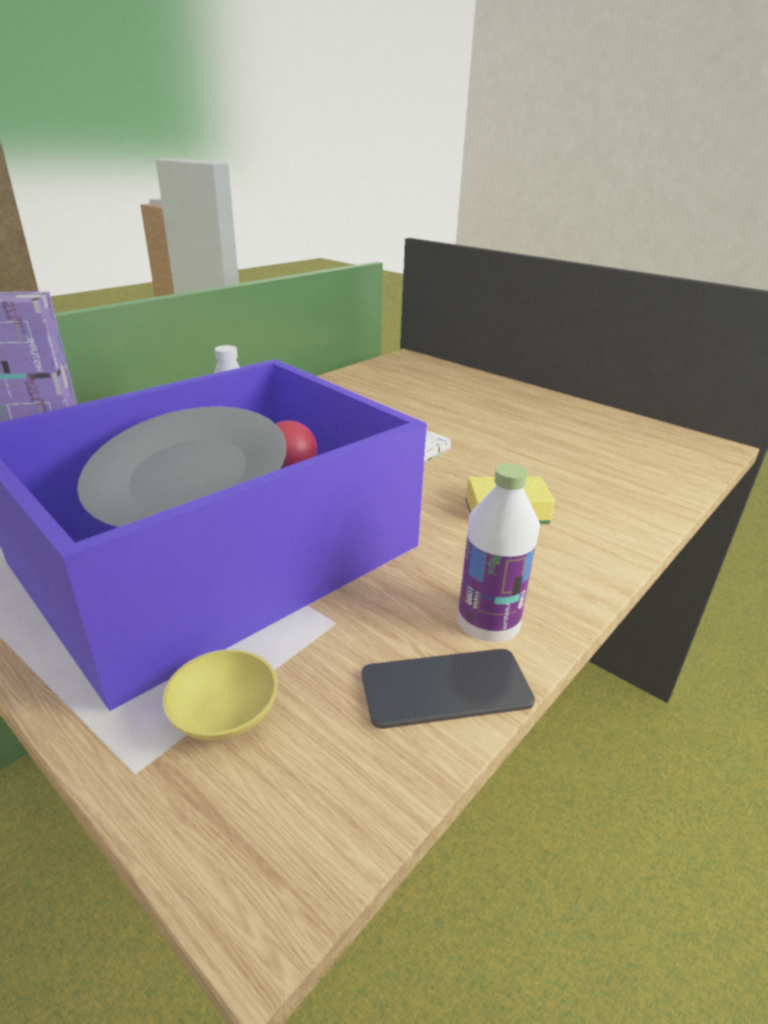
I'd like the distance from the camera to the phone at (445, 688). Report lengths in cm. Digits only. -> 57.5
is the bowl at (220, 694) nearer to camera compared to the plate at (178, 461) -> yes
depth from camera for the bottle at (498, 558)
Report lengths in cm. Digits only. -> 58.7
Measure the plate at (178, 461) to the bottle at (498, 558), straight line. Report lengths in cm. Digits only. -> 37.5
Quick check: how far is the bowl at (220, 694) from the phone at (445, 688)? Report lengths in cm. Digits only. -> 20.9
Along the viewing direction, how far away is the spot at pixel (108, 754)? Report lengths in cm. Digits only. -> 51.3
